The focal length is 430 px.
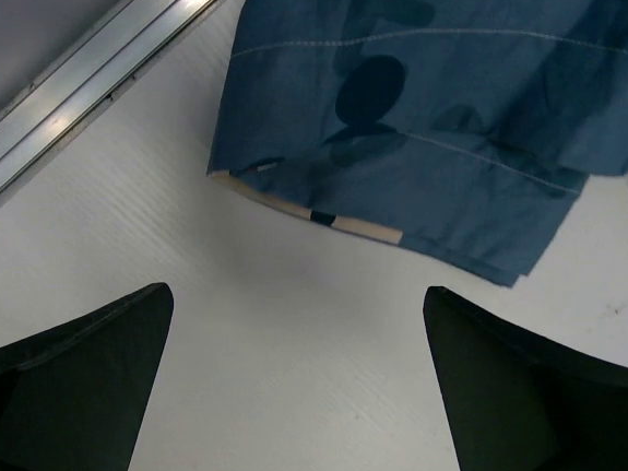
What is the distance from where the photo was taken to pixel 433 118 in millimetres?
207

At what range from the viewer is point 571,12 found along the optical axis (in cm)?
17.5

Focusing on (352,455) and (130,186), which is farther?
(352,455)

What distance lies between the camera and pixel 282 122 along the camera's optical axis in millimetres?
178

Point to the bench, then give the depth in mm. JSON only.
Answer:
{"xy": [296, 391], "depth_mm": 255}

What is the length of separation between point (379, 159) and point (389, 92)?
0.124 ft

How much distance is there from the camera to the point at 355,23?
0.168 metres

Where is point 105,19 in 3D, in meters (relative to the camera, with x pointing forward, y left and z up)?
(0.192, 0.094, 0.098)

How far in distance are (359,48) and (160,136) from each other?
0.331 feet

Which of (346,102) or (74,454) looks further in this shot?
(346,102)

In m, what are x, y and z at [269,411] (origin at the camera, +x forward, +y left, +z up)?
(0.256, 0.027, -0.107)

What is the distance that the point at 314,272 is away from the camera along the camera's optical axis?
0.235 meters

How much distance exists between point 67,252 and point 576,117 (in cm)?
24.6

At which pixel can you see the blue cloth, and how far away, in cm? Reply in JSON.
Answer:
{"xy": [438, 85], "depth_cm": 19.2}

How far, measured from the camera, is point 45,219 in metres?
0.205

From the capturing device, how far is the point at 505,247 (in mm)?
236

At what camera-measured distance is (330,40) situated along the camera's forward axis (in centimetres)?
16.9

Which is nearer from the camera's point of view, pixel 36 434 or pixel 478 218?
pixel 36 434

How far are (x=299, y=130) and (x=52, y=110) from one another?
0.385ft
